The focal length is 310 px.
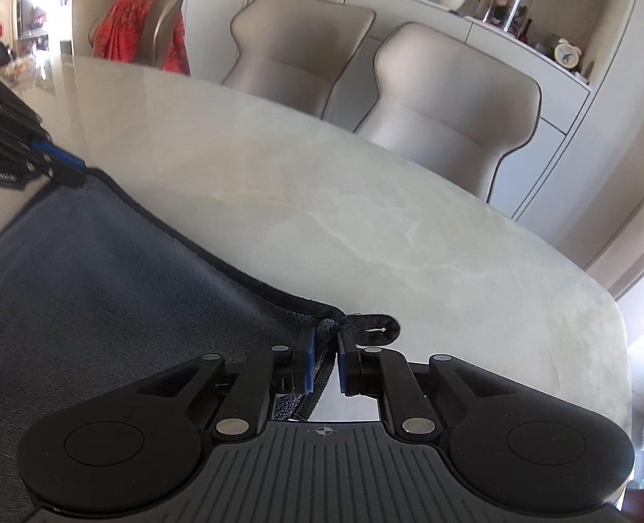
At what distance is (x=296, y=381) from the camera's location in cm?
9.3

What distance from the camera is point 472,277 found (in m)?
0.230

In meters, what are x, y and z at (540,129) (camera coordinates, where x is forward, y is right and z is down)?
(0.730, 0.666, -0.412)

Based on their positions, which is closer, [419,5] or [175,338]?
[175,338]

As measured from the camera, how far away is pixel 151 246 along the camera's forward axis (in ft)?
0.614

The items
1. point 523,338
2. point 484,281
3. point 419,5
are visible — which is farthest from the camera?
point 419,5

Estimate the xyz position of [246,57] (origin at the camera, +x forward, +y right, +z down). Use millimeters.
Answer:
(833, -245, -655)

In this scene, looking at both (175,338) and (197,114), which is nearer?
(175,338)

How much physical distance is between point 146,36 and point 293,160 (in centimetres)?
92.5

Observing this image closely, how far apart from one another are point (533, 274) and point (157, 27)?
109.2 centimetres

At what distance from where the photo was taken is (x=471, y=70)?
0.623 meters

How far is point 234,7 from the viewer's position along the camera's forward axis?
912 mm

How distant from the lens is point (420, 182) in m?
0.300

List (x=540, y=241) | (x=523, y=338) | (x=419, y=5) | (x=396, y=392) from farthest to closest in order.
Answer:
(x=419, y=5), (x=540, y=241), (x=523, y=338), (x=396, y=392)

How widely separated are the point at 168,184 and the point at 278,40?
31.77 inches

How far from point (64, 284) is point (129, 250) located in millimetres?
53

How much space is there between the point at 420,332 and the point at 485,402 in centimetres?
13.2

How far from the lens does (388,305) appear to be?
19.9 centimetres

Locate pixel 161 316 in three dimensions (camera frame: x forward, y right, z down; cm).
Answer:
(14.4, -8.2, 2.8)

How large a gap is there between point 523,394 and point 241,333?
5.01 inches

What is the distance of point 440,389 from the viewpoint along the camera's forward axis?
74mm

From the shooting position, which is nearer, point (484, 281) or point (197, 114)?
point (484, 281)

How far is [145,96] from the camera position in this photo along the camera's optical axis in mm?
336
